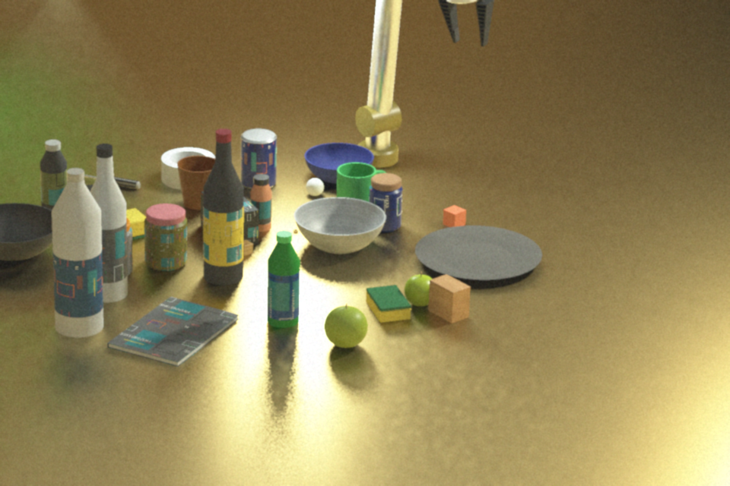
Question: If you stretched a string from the point at <468, 330> straight to the book at <173, 331>, how long would it be?
Answer: ~54 cm.

Question: Tell me the distance from the camera to the point at <61, 313>.
Answer: ~460 cm.

Question: What is the distance between the camera and the can at <258, 156>?
Answer: ~520 cm.

Question: If you stretched a string from the can at <258, 156> straight to the bottle at <223, 217>, how long would it be?
Answer: ~45 cm.

Question: Compute the norm of the vector from the point at <509, 97> to the cup at <194, 178>.
Answer: ~95 cm.

Question: i need the depth for the point at <509, 97>
Answer: ~574 cm.

